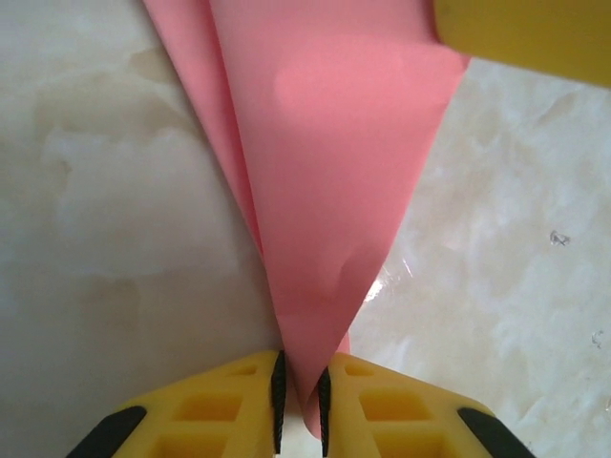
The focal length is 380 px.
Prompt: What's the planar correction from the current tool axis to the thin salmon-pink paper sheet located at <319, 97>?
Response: 0.3 centimetres right, 6.4 centimetres up

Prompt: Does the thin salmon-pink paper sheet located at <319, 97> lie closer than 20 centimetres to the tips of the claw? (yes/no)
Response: Yes

